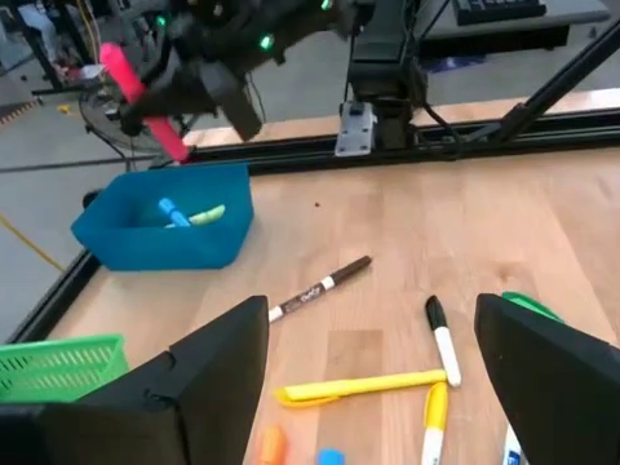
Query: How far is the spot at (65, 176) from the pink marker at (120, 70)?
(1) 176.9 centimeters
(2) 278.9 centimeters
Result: 2
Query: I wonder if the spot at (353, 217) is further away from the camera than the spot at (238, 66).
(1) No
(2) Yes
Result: 2
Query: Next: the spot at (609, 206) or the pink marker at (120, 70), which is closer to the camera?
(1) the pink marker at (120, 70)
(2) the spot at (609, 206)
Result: 1
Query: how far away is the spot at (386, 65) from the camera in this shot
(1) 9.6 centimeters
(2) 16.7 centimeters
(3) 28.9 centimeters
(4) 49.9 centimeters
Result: 4
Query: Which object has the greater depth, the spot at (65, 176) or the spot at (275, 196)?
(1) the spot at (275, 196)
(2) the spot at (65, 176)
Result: 2
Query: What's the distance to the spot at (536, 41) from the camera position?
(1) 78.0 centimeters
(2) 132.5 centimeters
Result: 1
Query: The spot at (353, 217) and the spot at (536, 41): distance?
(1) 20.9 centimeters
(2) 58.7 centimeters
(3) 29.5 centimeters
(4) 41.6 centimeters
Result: 2
